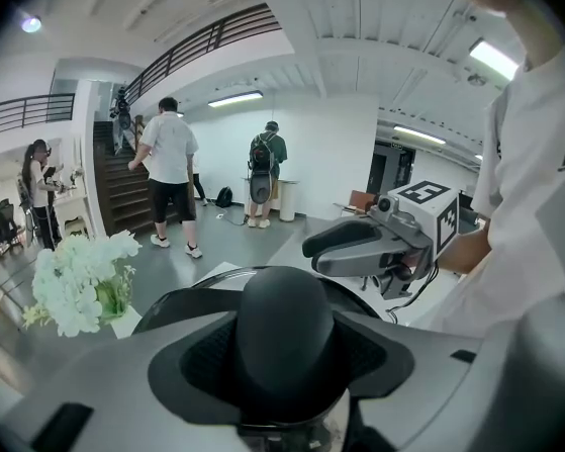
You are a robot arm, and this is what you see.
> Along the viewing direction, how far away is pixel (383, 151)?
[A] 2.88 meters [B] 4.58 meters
B
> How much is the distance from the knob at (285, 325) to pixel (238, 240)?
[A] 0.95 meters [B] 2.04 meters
B
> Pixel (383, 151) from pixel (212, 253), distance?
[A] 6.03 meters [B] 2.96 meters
A
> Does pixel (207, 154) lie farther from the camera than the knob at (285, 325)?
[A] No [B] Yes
B
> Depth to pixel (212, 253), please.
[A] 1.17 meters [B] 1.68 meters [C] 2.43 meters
B
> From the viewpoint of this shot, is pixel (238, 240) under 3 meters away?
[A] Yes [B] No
A
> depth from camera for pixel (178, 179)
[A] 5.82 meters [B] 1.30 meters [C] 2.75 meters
B
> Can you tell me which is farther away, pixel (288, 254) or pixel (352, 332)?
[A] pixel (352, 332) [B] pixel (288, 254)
B
